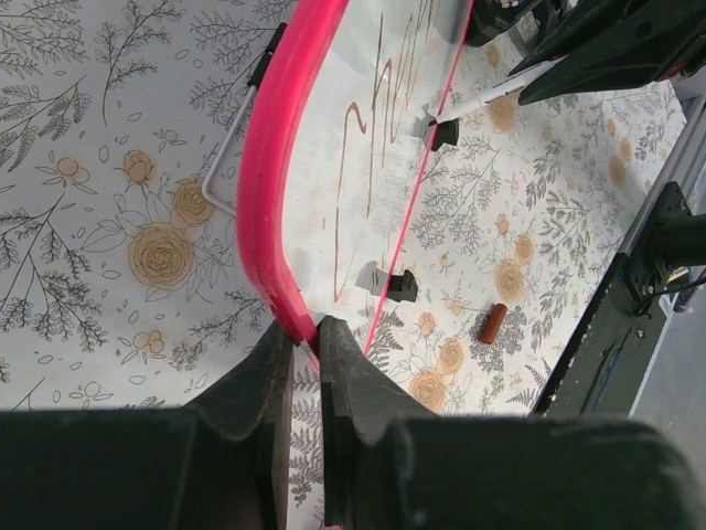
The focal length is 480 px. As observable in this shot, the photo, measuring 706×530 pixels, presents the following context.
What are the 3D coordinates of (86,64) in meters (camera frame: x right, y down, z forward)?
(-0.156, -0.117, 0.266)

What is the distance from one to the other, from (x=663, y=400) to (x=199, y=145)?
0.630 metres

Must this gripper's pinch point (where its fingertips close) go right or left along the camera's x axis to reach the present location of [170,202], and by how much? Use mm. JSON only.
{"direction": "left", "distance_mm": 100}

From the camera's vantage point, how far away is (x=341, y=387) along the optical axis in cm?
8.7

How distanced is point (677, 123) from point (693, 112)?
0.063 meters

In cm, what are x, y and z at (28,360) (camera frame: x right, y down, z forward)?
(-17.1, 5.0, 23.5)

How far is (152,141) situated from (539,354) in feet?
1.330

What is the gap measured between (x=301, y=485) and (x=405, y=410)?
0.278 m

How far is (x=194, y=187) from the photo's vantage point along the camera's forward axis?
29.6 centimetres

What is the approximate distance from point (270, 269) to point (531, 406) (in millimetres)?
442

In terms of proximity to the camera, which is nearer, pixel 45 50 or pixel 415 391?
pixel 45 50

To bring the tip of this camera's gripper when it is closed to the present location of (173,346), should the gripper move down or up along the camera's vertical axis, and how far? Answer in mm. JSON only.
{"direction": "down", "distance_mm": 29}

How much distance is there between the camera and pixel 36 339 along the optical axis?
0.239m

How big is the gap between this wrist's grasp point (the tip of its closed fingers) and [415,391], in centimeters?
26.0

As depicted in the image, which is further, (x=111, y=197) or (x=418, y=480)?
(x=111, y=197)

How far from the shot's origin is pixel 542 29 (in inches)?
20.29

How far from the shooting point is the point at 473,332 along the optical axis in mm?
433

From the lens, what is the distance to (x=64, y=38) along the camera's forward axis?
0.261m

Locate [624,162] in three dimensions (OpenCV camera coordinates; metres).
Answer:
(0.343, -0.129, 0.624)

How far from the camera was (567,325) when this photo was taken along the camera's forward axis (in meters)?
0.518

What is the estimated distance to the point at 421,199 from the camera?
0.411 metres

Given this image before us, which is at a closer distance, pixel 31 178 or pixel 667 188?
pixel 31 178

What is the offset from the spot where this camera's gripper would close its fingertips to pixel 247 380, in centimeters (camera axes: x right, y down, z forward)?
(-0.7, 0.2, -6.0)

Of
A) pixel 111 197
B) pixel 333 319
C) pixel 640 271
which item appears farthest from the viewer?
pixel 640 271

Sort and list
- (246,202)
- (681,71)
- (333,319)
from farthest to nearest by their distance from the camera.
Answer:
(681,71)
(333,319)
(246,202)

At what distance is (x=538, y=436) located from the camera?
0.034 metres

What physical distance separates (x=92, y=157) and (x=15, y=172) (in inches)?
1.56
